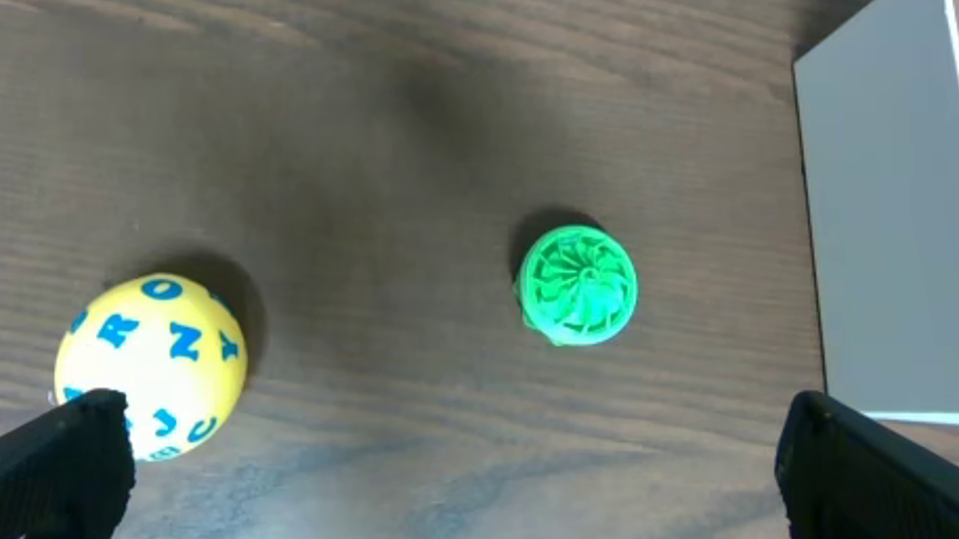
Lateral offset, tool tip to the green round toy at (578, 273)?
57 mm right
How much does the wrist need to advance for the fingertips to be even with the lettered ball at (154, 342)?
114 mm
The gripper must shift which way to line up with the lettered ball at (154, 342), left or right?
Left
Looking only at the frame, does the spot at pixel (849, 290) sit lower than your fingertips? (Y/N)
N
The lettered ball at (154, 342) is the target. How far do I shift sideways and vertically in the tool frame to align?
99 mm left / 77 mm down
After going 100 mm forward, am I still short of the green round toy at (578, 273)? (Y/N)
Y
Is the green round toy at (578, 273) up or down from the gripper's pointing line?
Down
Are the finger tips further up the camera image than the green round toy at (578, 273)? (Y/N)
N
